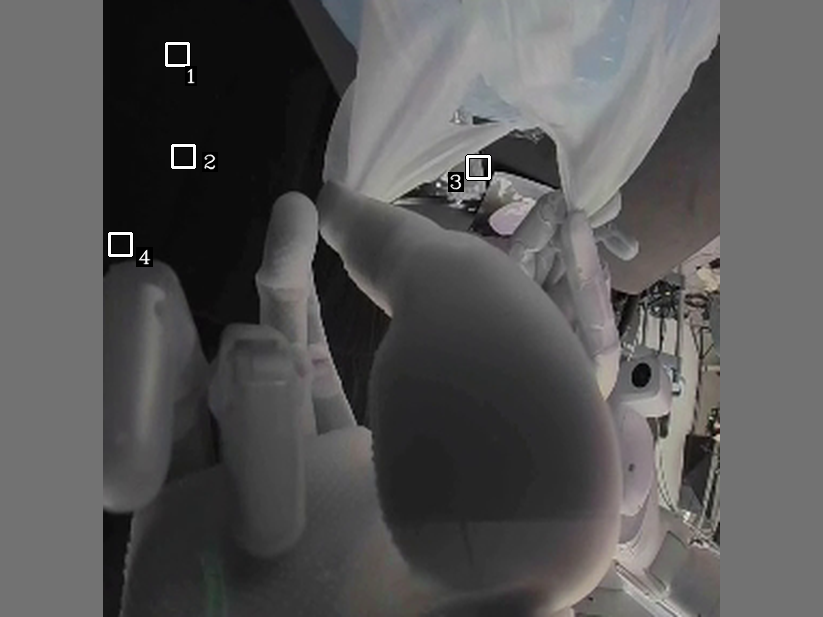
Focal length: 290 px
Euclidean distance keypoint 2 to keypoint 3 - 48.4 cm
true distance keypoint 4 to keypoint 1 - 26.5 cm
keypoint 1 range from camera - 29.5 cm
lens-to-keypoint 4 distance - 29.4 cm
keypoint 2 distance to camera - 36.6 cm
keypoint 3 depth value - 39.7 cm
